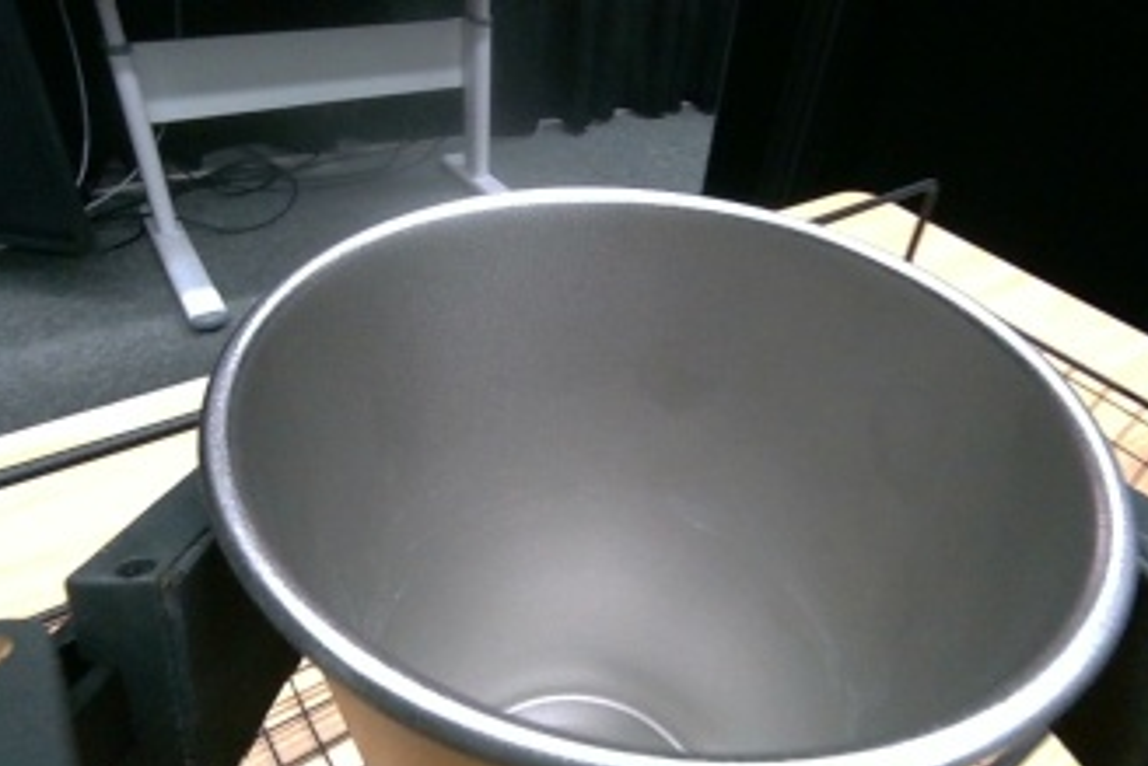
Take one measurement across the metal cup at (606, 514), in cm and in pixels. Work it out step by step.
True span ≈ 6.7 cm
Edges: (215, 514), (1128, 514)
Span in the image = 1128 - 215 = 913 px
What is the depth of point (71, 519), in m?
0.287
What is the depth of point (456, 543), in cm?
10.9
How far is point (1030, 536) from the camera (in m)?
0.065
